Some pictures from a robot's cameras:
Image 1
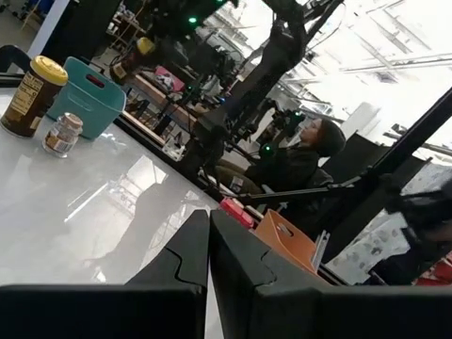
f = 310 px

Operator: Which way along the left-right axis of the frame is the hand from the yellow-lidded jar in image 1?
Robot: Right.
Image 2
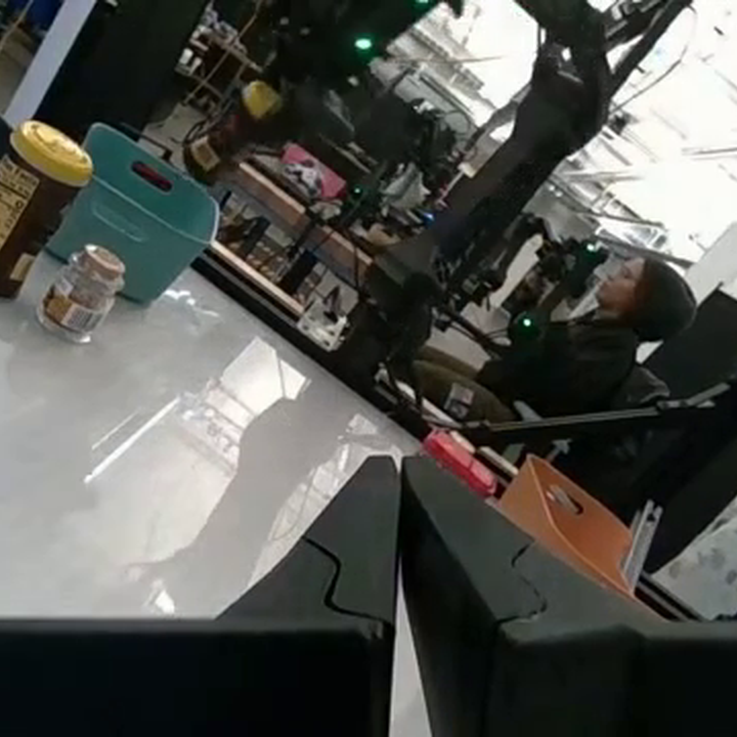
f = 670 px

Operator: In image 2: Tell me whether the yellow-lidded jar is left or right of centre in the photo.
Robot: Left.
